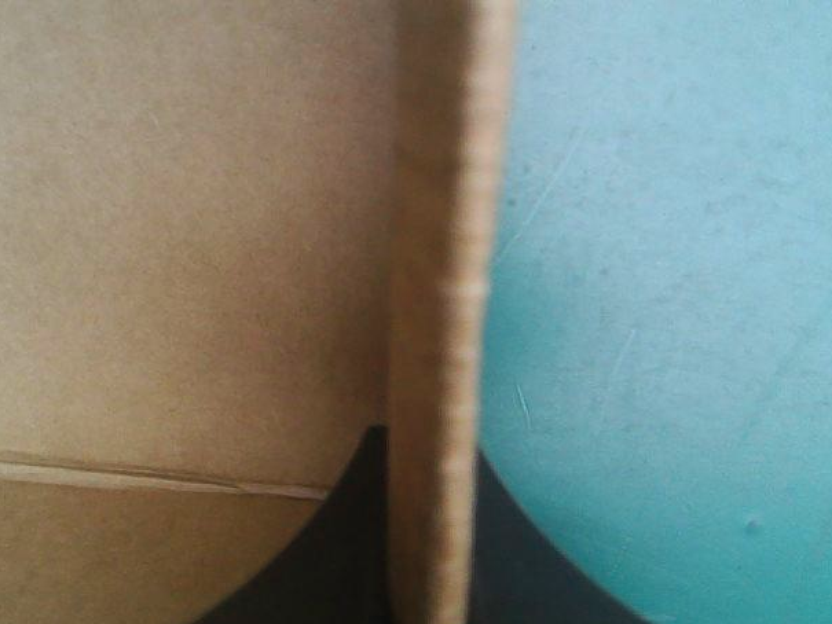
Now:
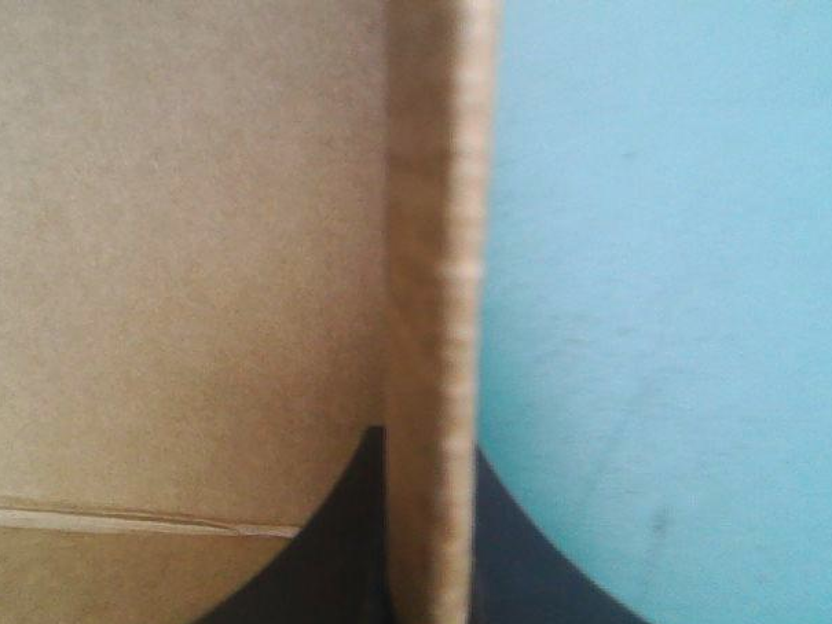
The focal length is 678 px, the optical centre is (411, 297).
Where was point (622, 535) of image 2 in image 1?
[772, 456]
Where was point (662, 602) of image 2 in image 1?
[809, 540]
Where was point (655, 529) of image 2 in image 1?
[818, 450]
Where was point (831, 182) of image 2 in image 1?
out of view
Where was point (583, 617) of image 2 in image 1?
on the gripper
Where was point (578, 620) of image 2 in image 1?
on the gripper
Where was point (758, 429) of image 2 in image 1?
out of view
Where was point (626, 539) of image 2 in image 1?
[777, 461]
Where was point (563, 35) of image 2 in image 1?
out of view
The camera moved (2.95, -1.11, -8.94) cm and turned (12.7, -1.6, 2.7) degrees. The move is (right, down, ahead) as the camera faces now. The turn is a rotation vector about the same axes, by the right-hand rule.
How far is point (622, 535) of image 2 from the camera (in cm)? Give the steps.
Same point in image 1: (772, 456)
Lens distortion: small
Without the rotation = (772, 456) rotated by (-12.7, 1.6, -2.7) degrees = (839, 610)
Disparity in x = 839 - 622 = 217 px
Pixels from centre = 839 - 411 = 428 px
Depth = (focal length × move right - pixels from centre × move ahead) / disparity = (678 × 2.95 - 428 × (-8.94)) / 217 = (2000.1 - (-3826.32)) / 217 = 5826.42 / 217 = 26.8 cm
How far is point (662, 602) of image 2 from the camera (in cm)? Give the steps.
Same point in image 1: (809, 540)
Lens distortion: small
Without the rotation = (809, 540) rotated by (-12.7, 1.6, -2.7) degrees = (898, 711)
Disparity in x = 898 - 662 = 236 px
Pixels from centre = 898 - 411 = 487 px
Depth = (focal length × move right - pixels from centre × move ahead) / disparity = (678 × 2.95 - 487 × (-8.94)) / 236 = (2000.1 - (-4353.78)) / 236 = 6353.88 / 236 = 26.9 cm
